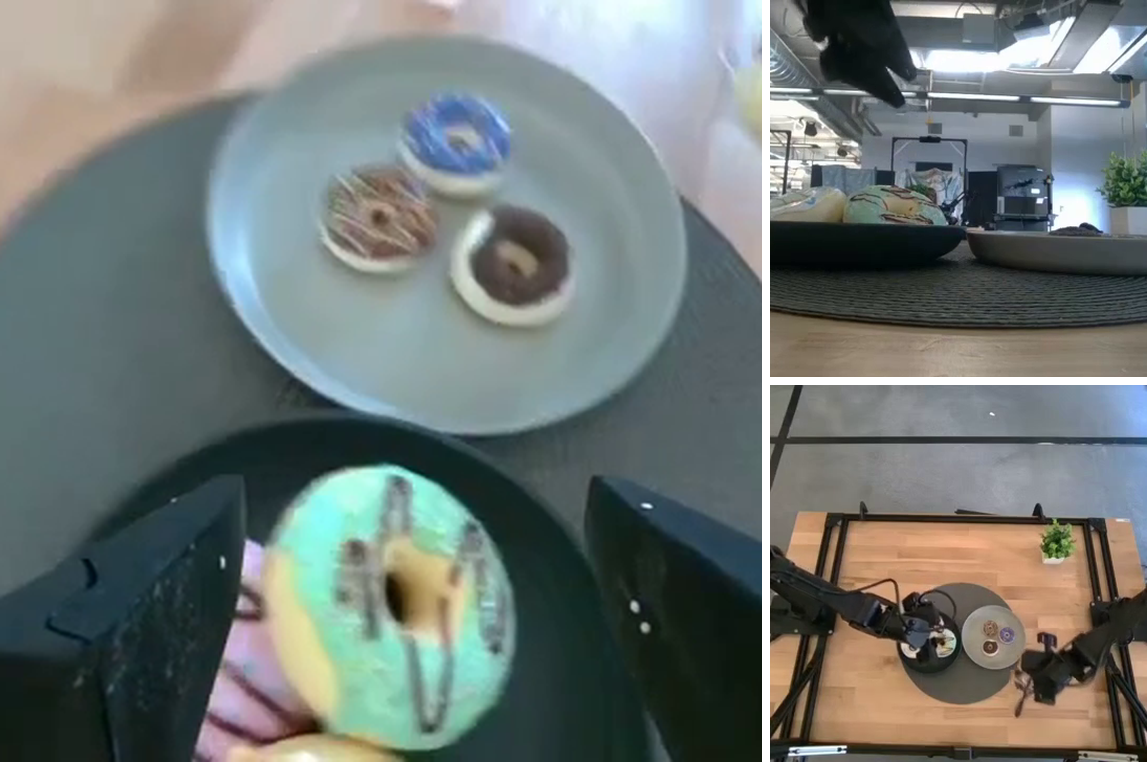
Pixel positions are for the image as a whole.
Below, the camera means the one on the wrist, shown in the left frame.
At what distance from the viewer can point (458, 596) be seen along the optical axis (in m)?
0.21

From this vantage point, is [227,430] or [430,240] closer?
[227,430]

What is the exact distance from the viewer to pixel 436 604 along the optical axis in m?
0.21

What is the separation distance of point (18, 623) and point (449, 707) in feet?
0.53

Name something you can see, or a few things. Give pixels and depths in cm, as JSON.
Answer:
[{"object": "green-iced donut", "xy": [392, 604], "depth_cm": 19.5}, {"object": "grey plate", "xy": [287, 317], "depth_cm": 28.0}]

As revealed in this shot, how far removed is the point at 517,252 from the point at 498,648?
0.16 meters

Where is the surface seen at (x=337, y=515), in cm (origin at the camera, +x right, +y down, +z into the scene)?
(-1.3, 4.0, 20.2)

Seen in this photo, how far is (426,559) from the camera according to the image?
21.1 cm

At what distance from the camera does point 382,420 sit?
245 millimetres

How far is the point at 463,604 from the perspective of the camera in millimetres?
209

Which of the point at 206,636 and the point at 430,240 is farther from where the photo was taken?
the point at 430,240

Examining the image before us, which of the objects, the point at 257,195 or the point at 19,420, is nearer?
the point at 19,420

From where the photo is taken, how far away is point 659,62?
37.8 centimetres

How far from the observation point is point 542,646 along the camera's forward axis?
0.24m

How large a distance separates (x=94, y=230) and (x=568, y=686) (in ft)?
0.85

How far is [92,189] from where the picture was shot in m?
0.30

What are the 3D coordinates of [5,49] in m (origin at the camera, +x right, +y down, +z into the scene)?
(-0.186, -0.164, 0.327)

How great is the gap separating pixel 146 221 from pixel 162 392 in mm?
83
